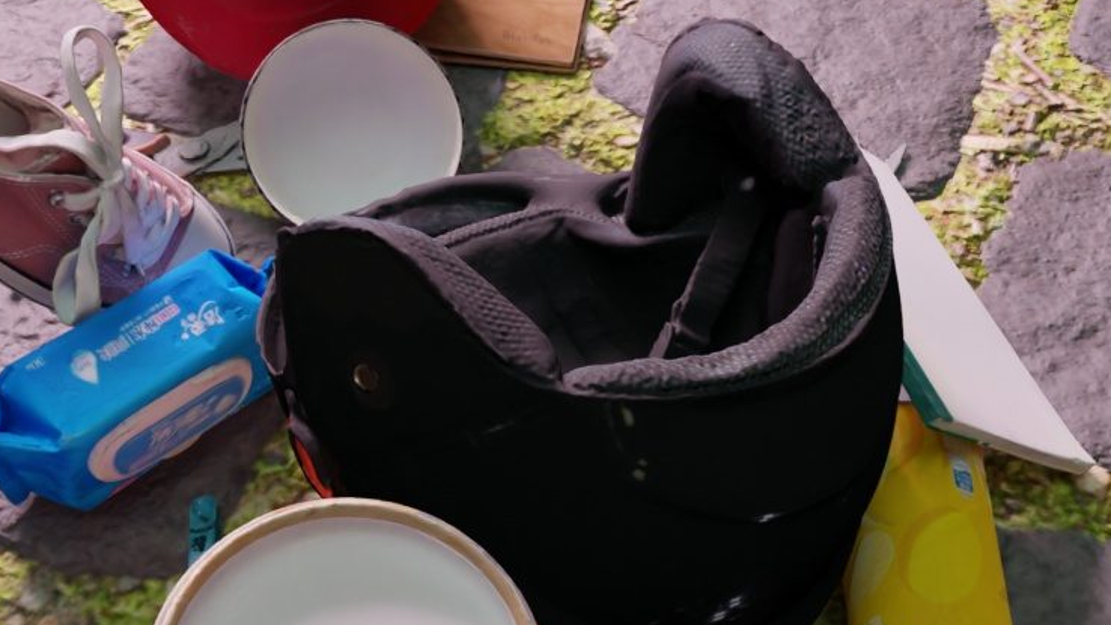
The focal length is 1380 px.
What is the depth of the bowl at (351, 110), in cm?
74.8
